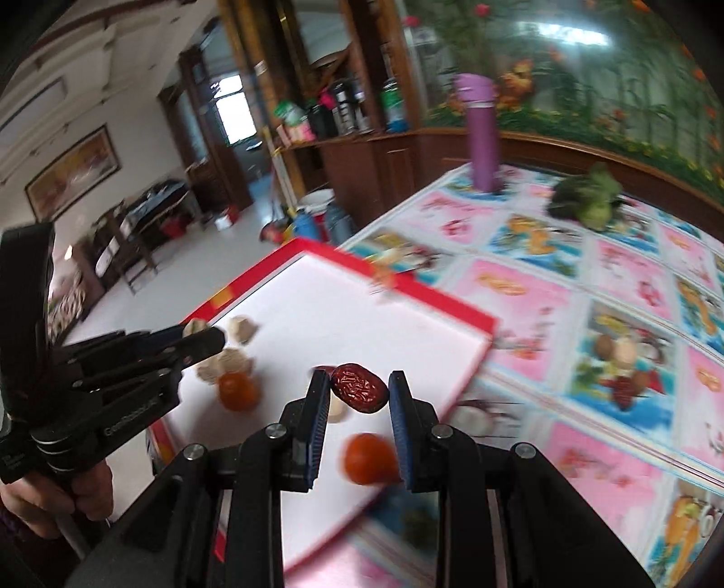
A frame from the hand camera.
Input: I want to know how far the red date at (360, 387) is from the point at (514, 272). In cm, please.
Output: 24.4
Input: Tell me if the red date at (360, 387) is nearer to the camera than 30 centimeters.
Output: yes
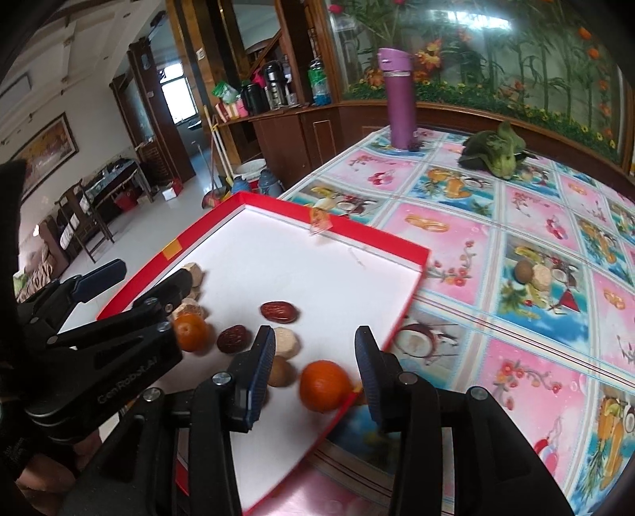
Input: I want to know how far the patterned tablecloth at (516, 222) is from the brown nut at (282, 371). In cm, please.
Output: 32.3
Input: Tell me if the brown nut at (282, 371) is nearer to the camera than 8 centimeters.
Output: no
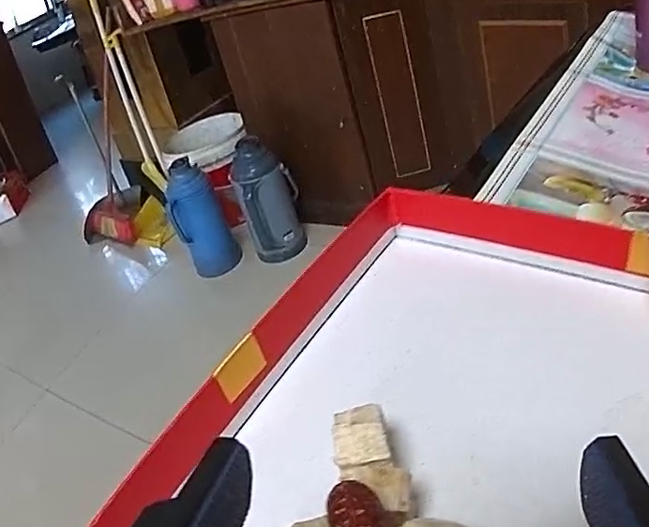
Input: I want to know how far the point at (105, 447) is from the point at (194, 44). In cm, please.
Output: 142.6
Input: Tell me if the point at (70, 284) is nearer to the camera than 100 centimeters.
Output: no
